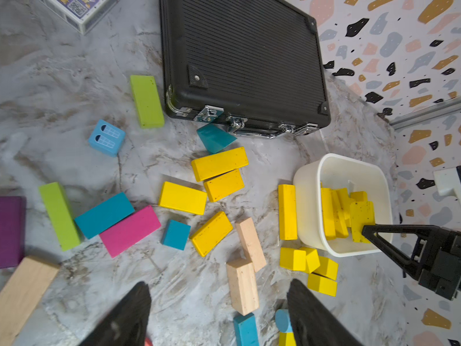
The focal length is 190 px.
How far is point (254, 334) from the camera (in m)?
0.277
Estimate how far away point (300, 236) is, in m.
0.343
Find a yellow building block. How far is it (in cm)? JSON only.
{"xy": [210, 166], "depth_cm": 27.8}
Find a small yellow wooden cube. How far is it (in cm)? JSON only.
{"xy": [292, 256], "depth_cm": 31.4}
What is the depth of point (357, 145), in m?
0.516
